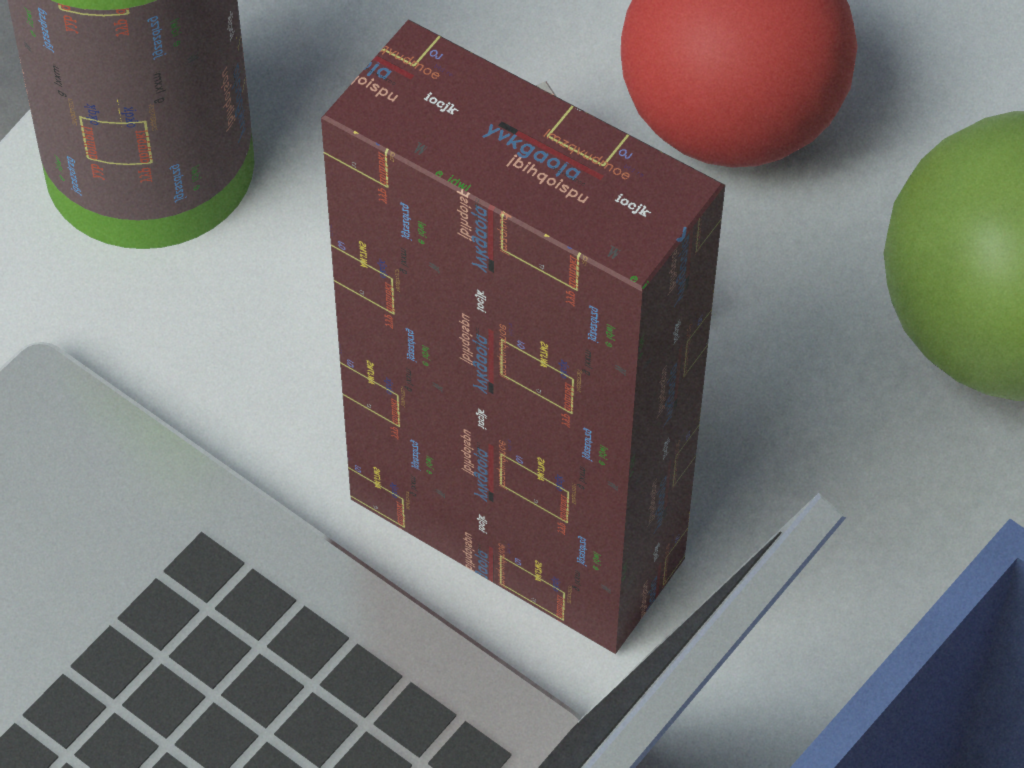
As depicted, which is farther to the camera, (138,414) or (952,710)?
(138,414)

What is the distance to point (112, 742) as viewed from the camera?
80.7 cm

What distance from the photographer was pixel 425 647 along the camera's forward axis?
82.5 cm

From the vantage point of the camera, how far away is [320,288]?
90.4 cm

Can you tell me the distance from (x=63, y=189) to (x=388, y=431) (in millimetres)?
150

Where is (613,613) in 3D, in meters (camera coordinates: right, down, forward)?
(0.028, 0.063, 0.818)

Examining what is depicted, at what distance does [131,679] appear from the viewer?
0.818 meters

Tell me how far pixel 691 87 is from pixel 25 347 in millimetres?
210

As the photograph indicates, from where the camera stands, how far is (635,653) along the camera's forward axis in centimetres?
83.8

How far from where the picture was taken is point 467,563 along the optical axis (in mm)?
849

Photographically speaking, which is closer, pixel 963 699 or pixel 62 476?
pixel 963 699

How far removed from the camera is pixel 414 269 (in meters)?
0.742

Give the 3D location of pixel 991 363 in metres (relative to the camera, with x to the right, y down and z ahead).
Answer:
(0.134, -0.006, 0.841)

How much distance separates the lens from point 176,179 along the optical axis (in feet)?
2.909

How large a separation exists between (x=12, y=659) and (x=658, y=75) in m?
0.255

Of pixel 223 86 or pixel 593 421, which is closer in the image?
pixel 593 421

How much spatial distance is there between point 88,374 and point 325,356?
2.77 inches
